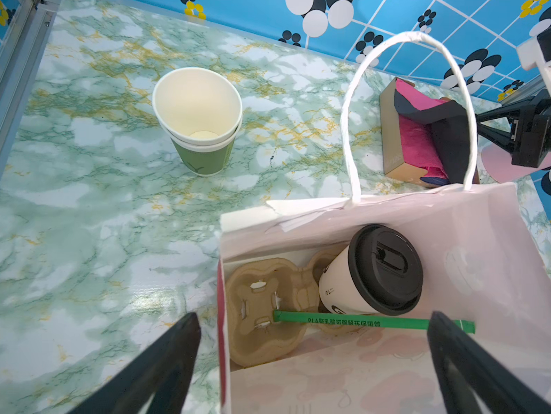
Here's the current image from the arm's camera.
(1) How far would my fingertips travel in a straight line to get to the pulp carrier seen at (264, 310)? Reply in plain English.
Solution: Measured from the fingertips, the pulp carrier seen at (264, 310) is 24.3 cm away.
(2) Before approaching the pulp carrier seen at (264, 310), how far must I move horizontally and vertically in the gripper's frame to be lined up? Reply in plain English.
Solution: The alignment correction needed for the pulp carrier seen at (264, 310) in the gripper's own frame is 5.9 cm left and 18.3 cm down.
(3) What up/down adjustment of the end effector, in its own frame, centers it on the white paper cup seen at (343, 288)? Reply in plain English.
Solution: For the arm to point straight at the white paper cup seen at (343, 288), its up/down shift in gripper coordinates is 11.5 cm down.
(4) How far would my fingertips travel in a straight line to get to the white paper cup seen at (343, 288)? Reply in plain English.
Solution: Measured from the fingertips, the white paper cup seen at (343, 288) is 17.1 cm away.
